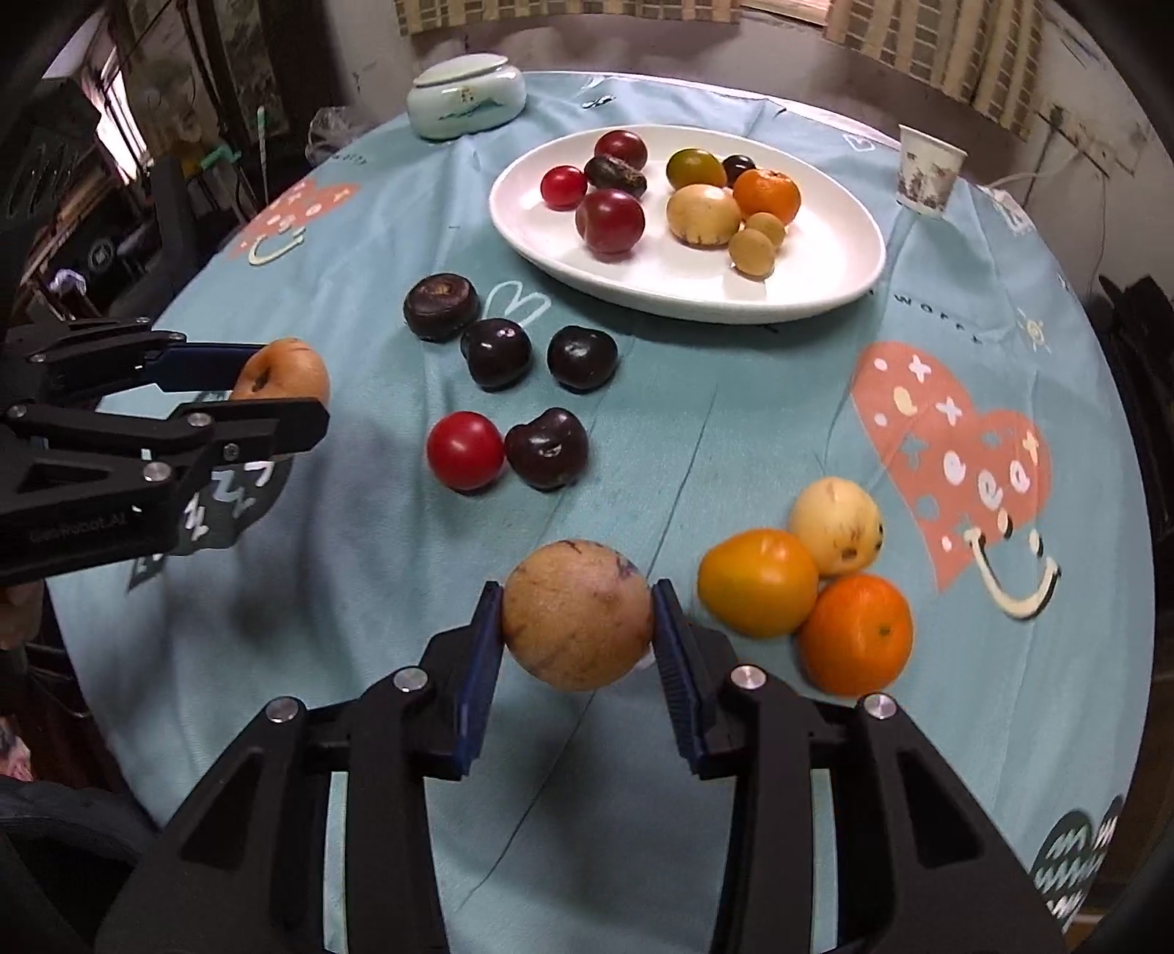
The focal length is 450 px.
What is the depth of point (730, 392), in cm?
19.6
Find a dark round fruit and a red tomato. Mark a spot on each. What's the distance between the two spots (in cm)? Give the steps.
Dark round fruit: pixel (580, 356), depth ≈ 19.3 cm
Red tomato: pixel (467, 452), depth ≈ 17.1 cm
Offset across the image ≈ 6.2 cm
Depth offset = 19.3 − 17.1 = 2.2 cm
Total distance = √(offset across the image² + depth offset²) = √(6.2² + 2.2²) = 6.6 cm
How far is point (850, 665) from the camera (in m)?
0.12
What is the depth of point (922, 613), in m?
0.14
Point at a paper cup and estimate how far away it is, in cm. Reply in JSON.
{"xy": [915, 187], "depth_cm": 26.5}
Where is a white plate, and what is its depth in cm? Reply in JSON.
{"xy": [833, 249], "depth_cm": 23.3}
